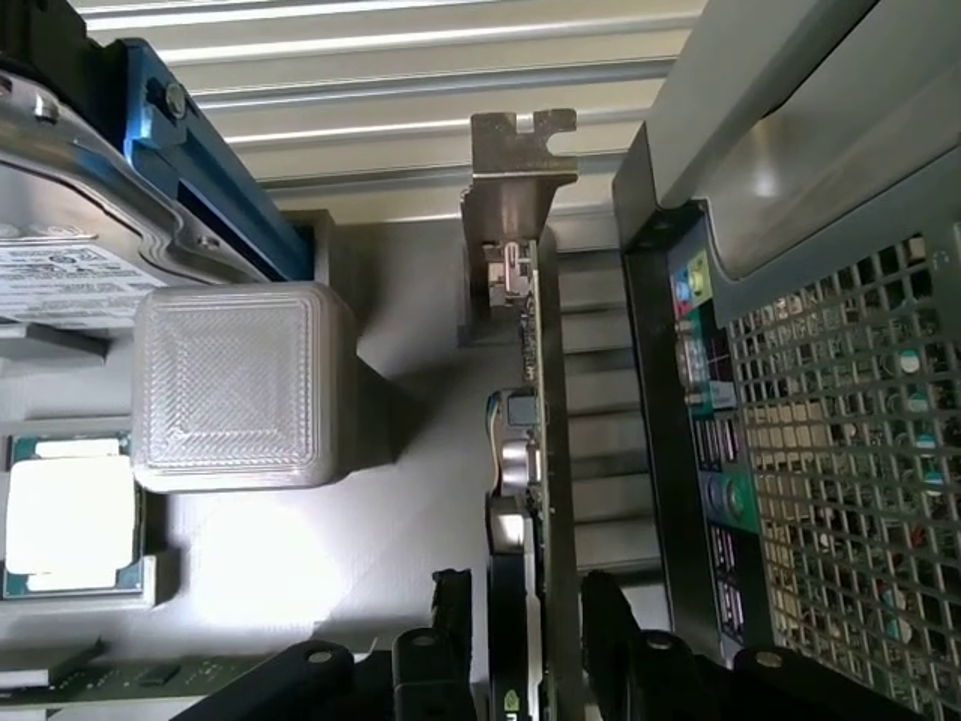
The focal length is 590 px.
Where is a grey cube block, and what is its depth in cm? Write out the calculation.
Position in the image: (233, 382)
Endpoints: (134, 391), (356, 382)
Size in pixels = sqrt((356 - 134)^2 + (391 - 382)^2) = 222 px
Physical size ≈ 3.0 cm
Distance from the camera = focal length * physical size / size in pixels = 590 * 3.0 / 222 = 8.0 cm
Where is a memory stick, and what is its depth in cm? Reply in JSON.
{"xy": [134, 675], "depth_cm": 19.7}
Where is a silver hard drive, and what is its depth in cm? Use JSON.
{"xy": [59, 226], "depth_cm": 11.0}
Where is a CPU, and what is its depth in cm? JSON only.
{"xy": [68, 518], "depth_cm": 19.8}
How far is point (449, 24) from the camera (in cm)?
24.8
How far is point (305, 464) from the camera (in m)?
0.080
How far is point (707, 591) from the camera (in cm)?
19.9
